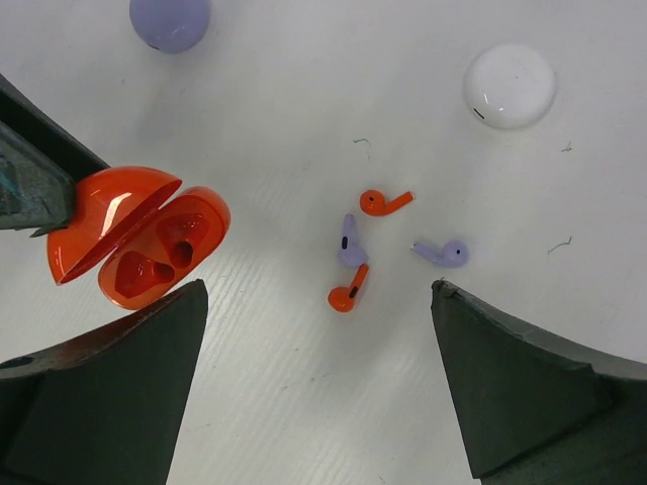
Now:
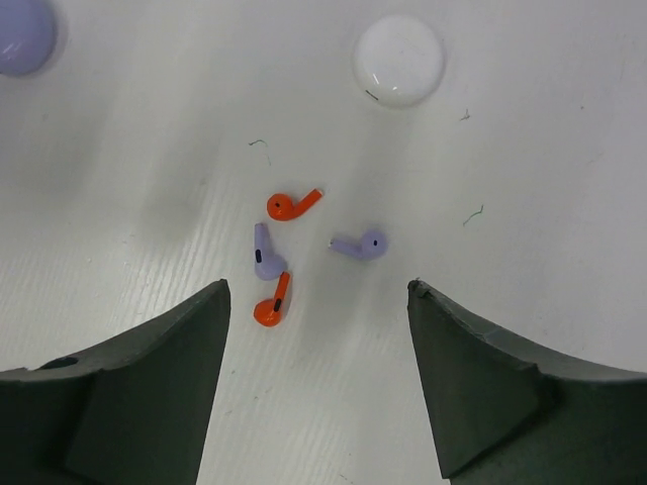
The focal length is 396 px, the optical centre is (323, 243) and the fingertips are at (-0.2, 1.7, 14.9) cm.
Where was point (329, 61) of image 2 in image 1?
[442, 77]
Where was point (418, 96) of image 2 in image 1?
[523, 121]
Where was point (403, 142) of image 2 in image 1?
[501, 163]
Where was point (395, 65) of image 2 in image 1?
[508, 88]
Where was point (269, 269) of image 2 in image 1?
[351, 258]
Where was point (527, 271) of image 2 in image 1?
[608, 312]
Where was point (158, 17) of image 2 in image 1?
[296, 21]
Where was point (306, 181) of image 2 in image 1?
[401, 183]
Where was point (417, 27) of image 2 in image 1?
[534, 57]
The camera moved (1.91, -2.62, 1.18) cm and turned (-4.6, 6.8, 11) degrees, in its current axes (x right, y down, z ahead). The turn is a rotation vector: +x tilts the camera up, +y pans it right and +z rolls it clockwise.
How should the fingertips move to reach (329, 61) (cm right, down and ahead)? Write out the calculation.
Same point in image 1: (442, 77)
Lens distortion: small
With the camera's turn undone = (442, 77) rotated by (4.6, -6.8, -11) degrees = (359, 27)
Shift in y = 27 - 61 = -34 px
Pixels from centre = 27 - 243 = -216 px
Depth = (focal length · move down - pixels from centre · move ahead) / shift = (396 · (-2.62) - (-216) · 1.18) / (-34) = (-1037.52 - (-254.88)) / (-34) = -782.64 / (-34) = 23.0 cm
Right of the camera = (x - centre x) · depth / focal length = (329 - 323) · 23.0 / 396 = 0.3 cm
Down from the camera = (y - centre y) · depth / focal length = (61 - 243) · 23.0 / 396 = -10.6 cm
From the fingertips = (right, down, depth) - fingertips = (0.3, -10.6, 23.0) - (-0.2, 1.7, 14.9) = (0.5, -12.3, 8.1) cm
If I closed now, would that point be between the fingertips? no
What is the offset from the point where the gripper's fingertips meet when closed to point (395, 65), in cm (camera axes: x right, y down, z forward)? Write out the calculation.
Same point in image 1: (508, 88)
Lens distortion: small
With the camera's turn undone = (508, 88) rotated by (4.6, -6.8, -11) degrees = (424, 29)
Shift in y = 29 - 65 = -36 px
Pixels from centre = 29 - 243 = -214 px
Depth = (focal length · move down - pixels from centre · move ahead) / shift = (396 · (-2.62) - (-214) · 1.18) / (-36) = (-1037.52 - (-252.52)) / (-36) = -785 / (-36) = 21.8 cm
Right of the camera ≈ 4.0 cm
Down from the camera ≈ -10.0 cm
From the fingertips = (right, down, depth) - fingertips = (4.0, -10.0, 21.8) - (-0.2, 1.7, 14.9) = (4.2, -11.7, 6.9) cm
If I closed now, would that point be between the fingertips? no
